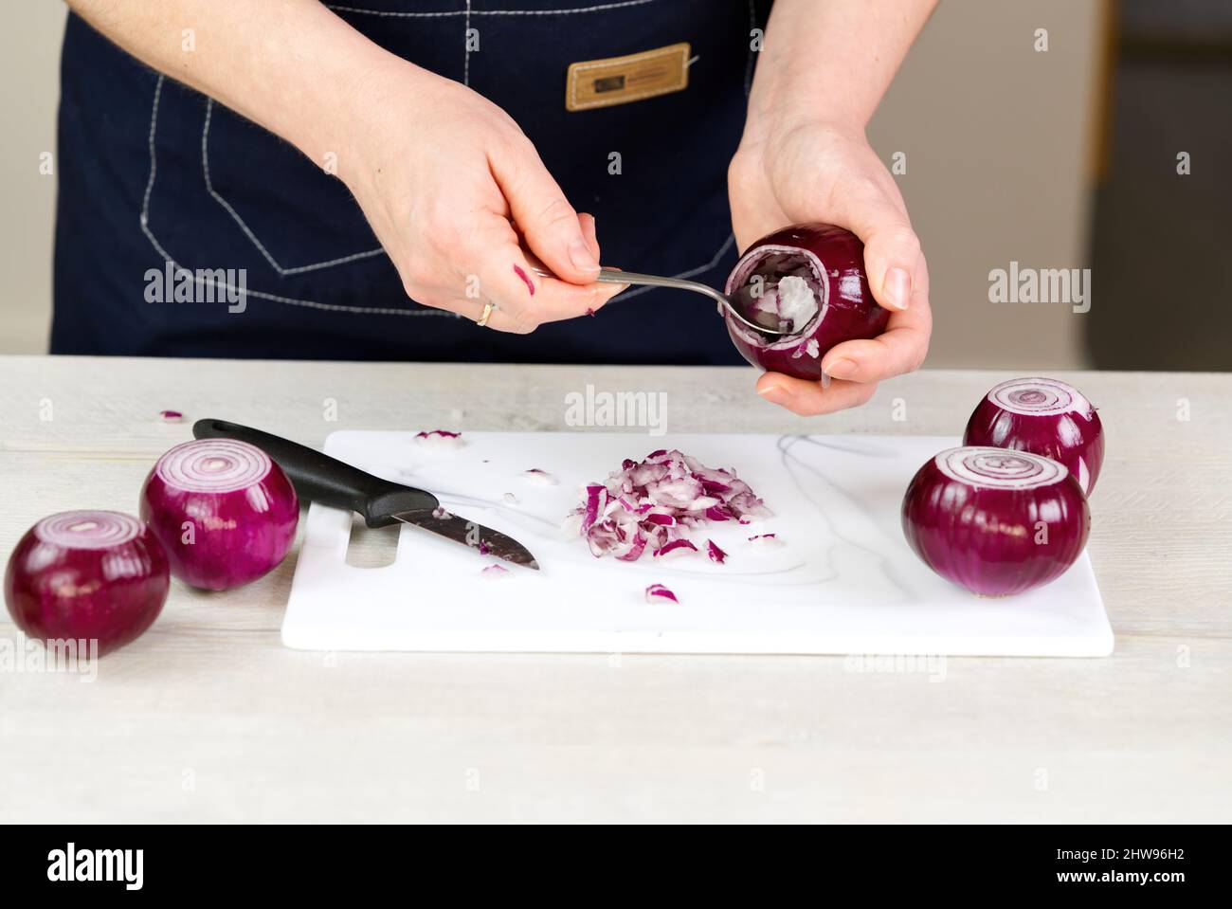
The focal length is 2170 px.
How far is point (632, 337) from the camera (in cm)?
131.1
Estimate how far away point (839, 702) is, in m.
0.921
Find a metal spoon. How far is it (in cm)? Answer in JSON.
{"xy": [674, 283], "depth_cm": 104.3}
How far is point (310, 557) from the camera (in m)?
0.992
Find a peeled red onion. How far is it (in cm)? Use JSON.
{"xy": [994, 518], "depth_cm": 93.7}
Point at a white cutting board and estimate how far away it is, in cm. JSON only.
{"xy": [714, 609], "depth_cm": 96.0}
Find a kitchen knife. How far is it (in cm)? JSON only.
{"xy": [368, 493], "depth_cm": 101.3}
